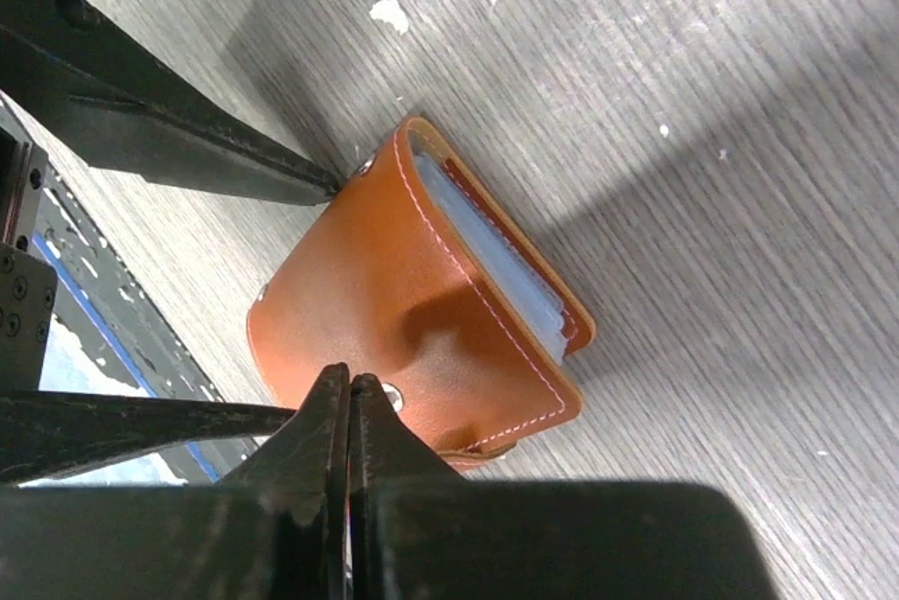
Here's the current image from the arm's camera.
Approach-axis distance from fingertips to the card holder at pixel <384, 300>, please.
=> 1.9 cm.
